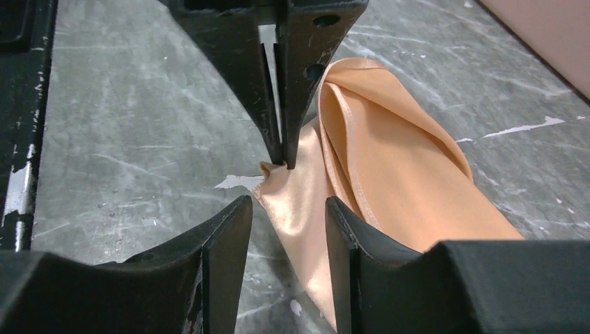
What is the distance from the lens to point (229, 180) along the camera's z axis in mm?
203

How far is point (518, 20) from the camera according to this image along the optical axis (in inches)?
13.20

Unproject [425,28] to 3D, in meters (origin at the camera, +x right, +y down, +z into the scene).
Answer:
(0.137, -0.150, 0.328)

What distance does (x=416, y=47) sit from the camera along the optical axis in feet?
1.01

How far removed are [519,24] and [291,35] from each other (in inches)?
14.61

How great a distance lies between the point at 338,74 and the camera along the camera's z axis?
0.713 feet

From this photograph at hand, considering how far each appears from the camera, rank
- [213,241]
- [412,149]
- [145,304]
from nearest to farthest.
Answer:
[145,304], [213,241], [412,149]

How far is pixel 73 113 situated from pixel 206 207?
4.65 inches

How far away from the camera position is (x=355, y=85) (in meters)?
0.21

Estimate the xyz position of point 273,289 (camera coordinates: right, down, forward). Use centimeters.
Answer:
(-1.6, 7.2, 17.3)

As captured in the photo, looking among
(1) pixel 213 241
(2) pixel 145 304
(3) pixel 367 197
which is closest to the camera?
(2) pixel 145 304

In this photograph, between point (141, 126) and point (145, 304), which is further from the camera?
point (141, 126)

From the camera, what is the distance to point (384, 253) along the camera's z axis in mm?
75

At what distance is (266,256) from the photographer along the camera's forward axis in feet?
0.60

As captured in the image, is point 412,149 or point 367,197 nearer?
point 367,197

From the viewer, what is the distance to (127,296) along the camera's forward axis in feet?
0.16

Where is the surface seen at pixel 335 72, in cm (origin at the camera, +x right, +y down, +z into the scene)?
(2.5, -6.7, 21.7)

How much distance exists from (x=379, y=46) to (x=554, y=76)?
0.20 metres

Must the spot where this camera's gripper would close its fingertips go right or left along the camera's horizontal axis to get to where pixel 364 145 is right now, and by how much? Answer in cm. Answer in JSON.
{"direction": "right", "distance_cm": 5.2}

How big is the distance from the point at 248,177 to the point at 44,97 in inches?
6.13

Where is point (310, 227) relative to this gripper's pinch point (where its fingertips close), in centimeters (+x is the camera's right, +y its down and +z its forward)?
(1.2, 1.8, 2.9)

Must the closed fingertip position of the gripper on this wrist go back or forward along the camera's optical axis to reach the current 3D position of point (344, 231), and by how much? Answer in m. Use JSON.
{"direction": "back", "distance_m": 0.053}

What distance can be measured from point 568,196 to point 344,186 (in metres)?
0.19

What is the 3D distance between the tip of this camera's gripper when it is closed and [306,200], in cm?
3.4

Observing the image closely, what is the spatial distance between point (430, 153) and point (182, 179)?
176 millimetres

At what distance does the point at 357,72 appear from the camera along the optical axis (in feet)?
0.73

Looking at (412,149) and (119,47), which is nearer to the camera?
(412,149)
